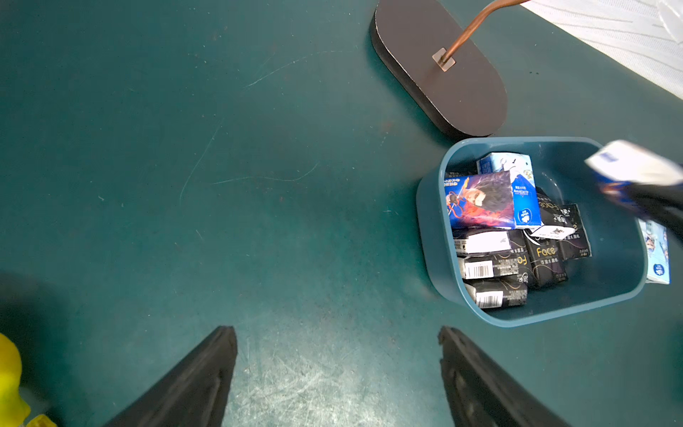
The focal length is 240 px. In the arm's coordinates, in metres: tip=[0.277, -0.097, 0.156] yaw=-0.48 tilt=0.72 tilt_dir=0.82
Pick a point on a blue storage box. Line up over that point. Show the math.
Blue storage box: at (605, 280)
Where the gripper would land: (305, 298)
Error right in the image ≈ 0.318 m
Error up in the image ≈ 0.011 m
Image right, in the arm's axes = (cos(yaw), sin(yaw)) = (cos(-0.48), sin(-0.48)) = (0.887, -0.462)
Image up, in the arm's axes = (-sin(yaw), cos(yaw)) = (0.462, 0.887)
Move = error right · image right + error up · image up = 0.318 · (0.887, -0.462) + 0.011 · (0.462, 0.887) = (0.287, -0.137) m
Target = tip + move = (0.277, -0.097) + (0.287, -0.137) = (0.564, -0.234) m
Distance to move = √(0.287² + (-0.137)²) = 0.318 m
Already lined up (within 0.02 m)? 0.318 ≥ 0.02, so no
